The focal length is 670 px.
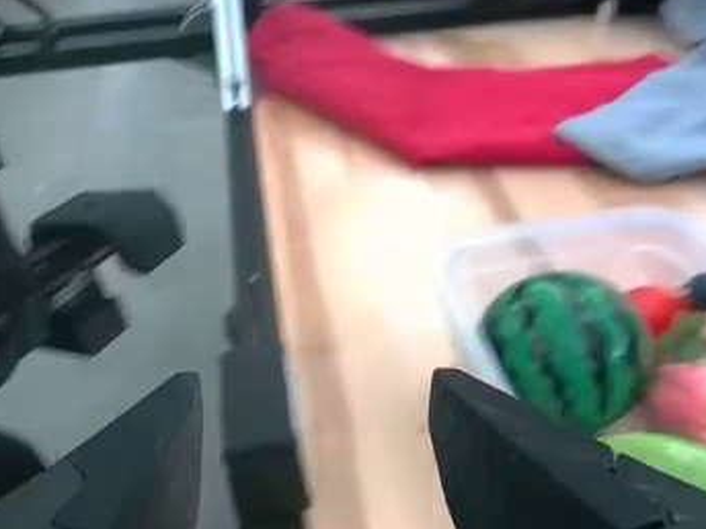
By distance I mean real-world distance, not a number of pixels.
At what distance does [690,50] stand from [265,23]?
0.328 meters

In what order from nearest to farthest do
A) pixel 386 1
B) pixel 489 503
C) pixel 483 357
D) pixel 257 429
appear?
pixel 489 503 < pixel 257 429 < pixel 483 357 < pixel 386 1

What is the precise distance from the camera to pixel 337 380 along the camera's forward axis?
0.298 m

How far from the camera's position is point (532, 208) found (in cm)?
39.9

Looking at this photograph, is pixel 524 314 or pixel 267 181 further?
pixel 267 181

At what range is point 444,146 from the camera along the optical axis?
42.9cm

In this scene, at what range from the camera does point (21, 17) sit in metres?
0.571

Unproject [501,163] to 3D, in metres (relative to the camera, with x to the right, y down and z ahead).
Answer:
(0.089, -0.062, 0.431)

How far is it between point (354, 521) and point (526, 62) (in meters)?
0.414

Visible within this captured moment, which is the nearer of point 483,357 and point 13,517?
point 13,517

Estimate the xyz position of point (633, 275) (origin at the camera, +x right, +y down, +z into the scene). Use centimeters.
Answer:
(12.1, 0.5, 31.4)

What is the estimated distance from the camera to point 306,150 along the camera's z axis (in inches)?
17.72

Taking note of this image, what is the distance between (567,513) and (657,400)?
195 millimetres

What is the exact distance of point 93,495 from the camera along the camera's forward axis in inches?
2.43

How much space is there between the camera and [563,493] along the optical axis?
0.071 metres

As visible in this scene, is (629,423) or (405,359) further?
(405,359)

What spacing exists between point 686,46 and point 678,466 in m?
0.434

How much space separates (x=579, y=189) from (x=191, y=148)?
25.0 cm

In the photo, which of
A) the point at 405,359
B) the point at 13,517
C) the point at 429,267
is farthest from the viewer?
the point at 429,267

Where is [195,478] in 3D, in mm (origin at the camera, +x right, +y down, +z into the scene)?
(-22, 31, 92)

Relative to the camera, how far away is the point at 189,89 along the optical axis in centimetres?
53.2

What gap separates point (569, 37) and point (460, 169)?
8.86 inches

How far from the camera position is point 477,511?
91mm
